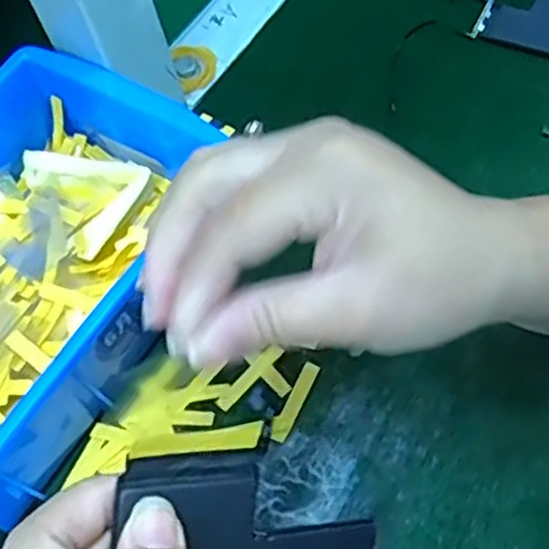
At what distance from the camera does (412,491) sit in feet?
1.018

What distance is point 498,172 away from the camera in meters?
0.389

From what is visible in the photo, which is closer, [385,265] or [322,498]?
[385,265]

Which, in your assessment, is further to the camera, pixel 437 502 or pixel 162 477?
pixel 437 502

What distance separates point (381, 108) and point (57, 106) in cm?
17.8

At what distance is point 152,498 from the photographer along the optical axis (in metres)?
0.211

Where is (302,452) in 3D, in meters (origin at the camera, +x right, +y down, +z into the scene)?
(0.014, 0.080, 0.326)

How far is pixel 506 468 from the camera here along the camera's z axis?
308mm

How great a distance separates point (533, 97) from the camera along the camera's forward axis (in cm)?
40.7

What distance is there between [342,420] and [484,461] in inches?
2.59

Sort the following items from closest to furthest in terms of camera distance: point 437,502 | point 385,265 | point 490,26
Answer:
1. point 385,265
2. point 437,502
3. point 490,26

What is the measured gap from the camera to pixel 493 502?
30.2cm

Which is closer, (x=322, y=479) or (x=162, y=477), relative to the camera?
(x=162, y=477)

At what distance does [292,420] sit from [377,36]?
0.856 ft

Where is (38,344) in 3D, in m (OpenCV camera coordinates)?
(-0.105, 0.032, 0.343)

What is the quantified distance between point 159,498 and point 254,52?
1.050ft

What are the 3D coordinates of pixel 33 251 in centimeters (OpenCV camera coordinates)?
(-11.7, -1.2, 37.4)

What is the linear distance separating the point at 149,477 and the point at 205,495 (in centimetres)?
1.8

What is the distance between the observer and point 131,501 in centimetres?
21.0

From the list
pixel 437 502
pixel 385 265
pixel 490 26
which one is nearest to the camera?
pixel 385 265

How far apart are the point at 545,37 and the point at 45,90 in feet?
0.950

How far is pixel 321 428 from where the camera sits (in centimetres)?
33.0

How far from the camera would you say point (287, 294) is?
213 millimetres
